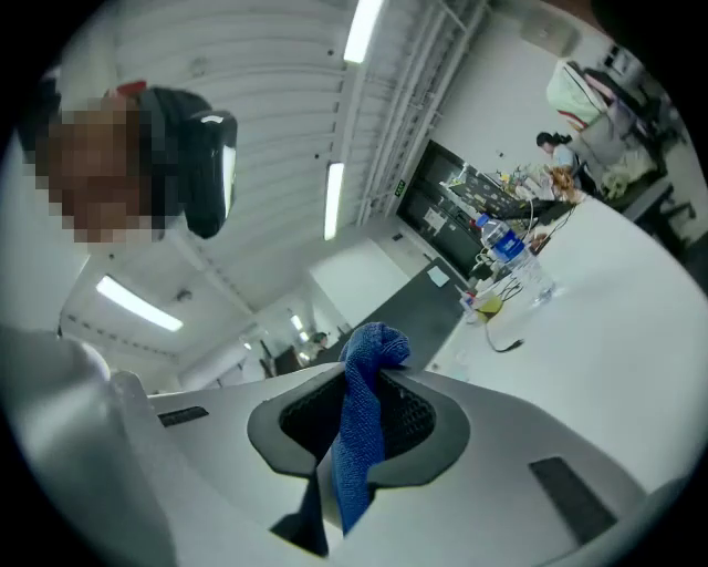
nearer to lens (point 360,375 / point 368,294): point 360,375
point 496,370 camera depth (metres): 0.23
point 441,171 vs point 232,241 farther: point 441,171
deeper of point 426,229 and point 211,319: point 426,229
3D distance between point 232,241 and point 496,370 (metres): 2.49
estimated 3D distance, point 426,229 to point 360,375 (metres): 3.84
